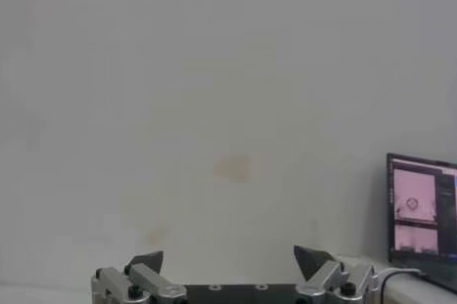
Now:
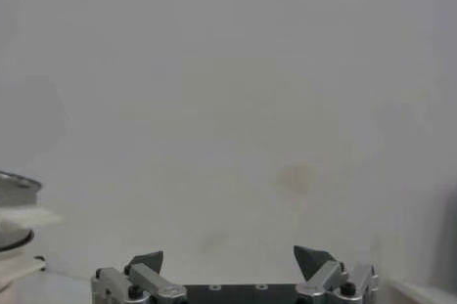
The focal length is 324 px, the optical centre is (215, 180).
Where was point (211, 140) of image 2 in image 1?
[149, 133]
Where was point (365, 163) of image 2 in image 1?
[298, 147]
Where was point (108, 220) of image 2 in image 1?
[46, 222]
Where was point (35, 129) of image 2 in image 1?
out of view
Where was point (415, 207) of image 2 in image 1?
[345, 186]
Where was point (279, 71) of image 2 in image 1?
[212, 61]
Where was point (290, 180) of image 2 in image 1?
[229, 168]
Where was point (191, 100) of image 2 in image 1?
[125, 93]
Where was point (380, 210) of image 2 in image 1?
[314, 191]
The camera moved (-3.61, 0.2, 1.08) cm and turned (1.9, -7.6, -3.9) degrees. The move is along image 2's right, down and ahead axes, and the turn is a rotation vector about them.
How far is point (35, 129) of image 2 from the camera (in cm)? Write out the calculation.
In image 1: out of view, so can't triangulate
Depth by eye ≈ 75.5 cm
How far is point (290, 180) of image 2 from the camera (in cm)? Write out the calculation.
In image 1: (229, 168)
Lens distortion: small
With the camera's turn undone = (229, 168) rotated by (-1.9, 7.6, 3.9) degrees = (273, 181)
Shift in x = 273 - 290 = -17 px
Pixels from centre = 273 - 215 = 58 px
Depth = (focal length · move right - pixels from centre · move ahead) / shift = (324 · (-3.61) - 58 · 1.08) / (-17) = (-1169.64 - 62.64) / (-17) = -1232.28 / (-17) = 72.5 cm
